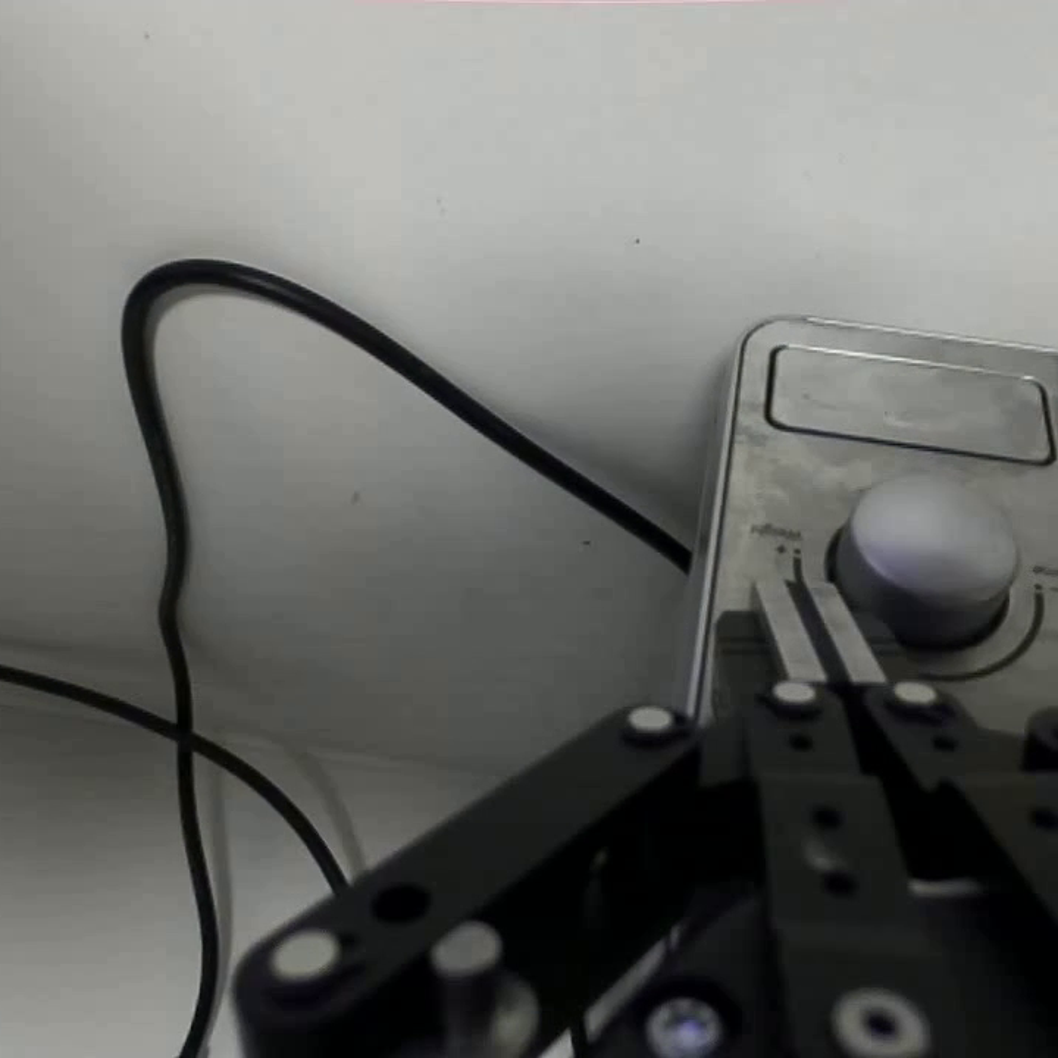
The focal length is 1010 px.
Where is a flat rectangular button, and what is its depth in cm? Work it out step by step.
Location: (908, 403)
Edges: (767, 383), (1049, 423)
Size in pixels = sqrt((1049 - 767)^2 + (423 - 383)^2) = 285 px
Physical size ≈ 6.1 cm
Distance from the camera = focal length * physical size / size in pixels = 1010 * 6.1 / 285 = 21.6 cm
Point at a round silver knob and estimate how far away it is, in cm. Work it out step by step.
Location: (932, 551)
Edges: (856, 504), (1002, 613)
Size in pixels = sqrt((1002 - 856)^2 + (613 - 504)^2) = 182 px
Physical size ≈ 3.2 cm
Distance from the camera = focal length * physical size / size in pixels = 1010 * 3.2 / 182 = 17.8 cm
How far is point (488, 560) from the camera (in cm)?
35.6
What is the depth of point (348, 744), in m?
0.486
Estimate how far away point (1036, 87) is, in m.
0.203
